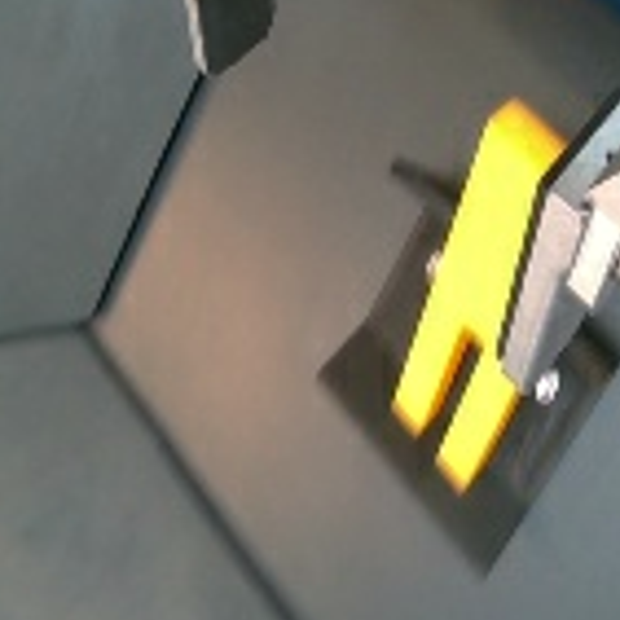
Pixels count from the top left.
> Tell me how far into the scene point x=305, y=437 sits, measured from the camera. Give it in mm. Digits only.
429
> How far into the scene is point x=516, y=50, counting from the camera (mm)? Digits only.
360
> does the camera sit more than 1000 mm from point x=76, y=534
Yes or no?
no
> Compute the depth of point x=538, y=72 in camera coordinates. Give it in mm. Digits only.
355
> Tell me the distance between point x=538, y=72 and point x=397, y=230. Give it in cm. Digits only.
10.0
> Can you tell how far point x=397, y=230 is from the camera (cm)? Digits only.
39.6
